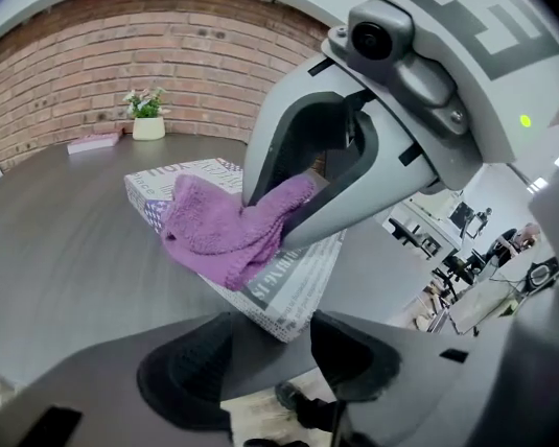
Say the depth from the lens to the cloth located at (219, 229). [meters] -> I'd say 0.088 m.
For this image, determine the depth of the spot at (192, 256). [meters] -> The spot at (192, 256) sits about 0.089 m away.
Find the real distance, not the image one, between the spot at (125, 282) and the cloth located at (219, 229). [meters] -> It comes to 0.096 m.
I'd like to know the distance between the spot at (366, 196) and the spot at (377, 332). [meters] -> Just about 0.077 m.
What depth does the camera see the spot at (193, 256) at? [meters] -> Roughly 0.089 m.
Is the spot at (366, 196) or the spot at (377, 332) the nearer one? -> The nearer one is the spot at (377, 332).
